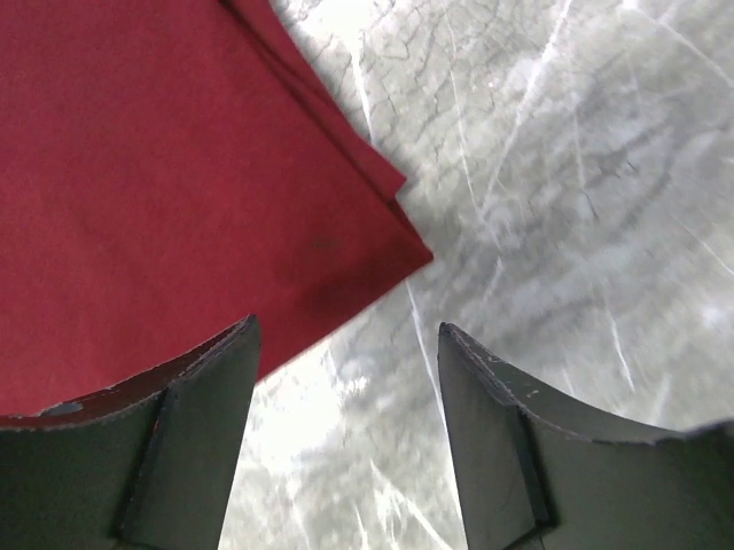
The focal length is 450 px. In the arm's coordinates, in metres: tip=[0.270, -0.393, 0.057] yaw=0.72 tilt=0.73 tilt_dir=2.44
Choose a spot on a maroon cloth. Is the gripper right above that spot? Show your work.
Maroon cloth: at (189, 186)
Going straight down, the gripper lands at: (364, 306)
Gap right in the picture ≈ -0.071 m
Gap up in the picture ≈ 0.049 m
Picture right, in the arm's axes = (cos(yaw), sin(yaw)) = (cos(0.72), sin(0.72)) = (0.752, 0.659)
Picture up, in the arm's axes = (-sin(yaw), cos(yaw)) = (-0.659, 0.752)
Move = gap right · picture right + gap up · picture up = -0.071 · (0.752, 0.659) + 0.049 · (-0.659, 0.752) = (-0.086, -0.010) m
Goal = tip + move = (0.270, -0.393) + (-0.086, -0.010) = (0.184, -0.403) m
Length of the move = √((-0.086)² + (-0.010)²) = 0.087 m
Lined up (within 0.02 m)? 0.087 ≥ 0.02, so no
